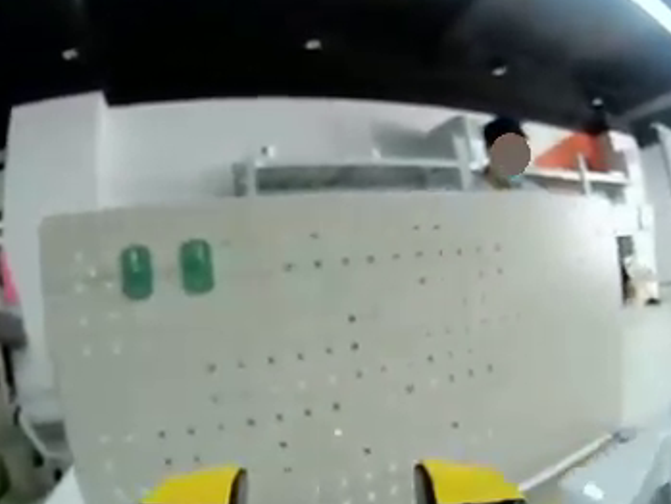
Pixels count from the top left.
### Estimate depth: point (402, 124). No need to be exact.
316 cm

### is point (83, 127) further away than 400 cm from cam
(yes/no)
no

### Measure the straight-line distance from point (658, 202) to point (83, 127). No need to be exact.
590 cm

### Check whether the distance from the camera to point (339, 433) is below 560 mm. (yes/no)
yes

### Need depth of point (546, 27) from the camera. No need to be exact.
246 cm

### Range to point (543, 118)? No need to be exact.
362 cm

